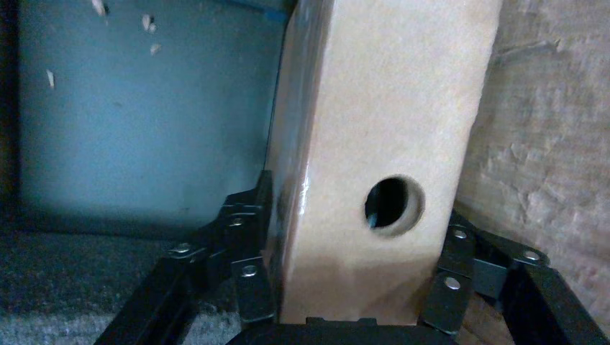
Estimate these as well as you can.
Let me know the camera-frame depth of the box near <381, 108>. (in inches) Approximately 3.7 in.
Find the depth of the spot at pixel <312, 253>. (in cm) Approximately 10.3 cm.
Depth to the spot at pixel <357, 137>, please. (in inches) Approximately 3.8 in.
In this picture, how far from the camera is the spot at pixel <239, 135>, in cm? Approximately 22.8 cm.
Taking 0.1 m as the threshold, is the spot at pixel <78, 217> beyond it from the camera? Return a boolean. True
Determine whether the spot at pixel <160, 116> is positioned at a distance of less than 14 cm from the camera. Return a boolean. False
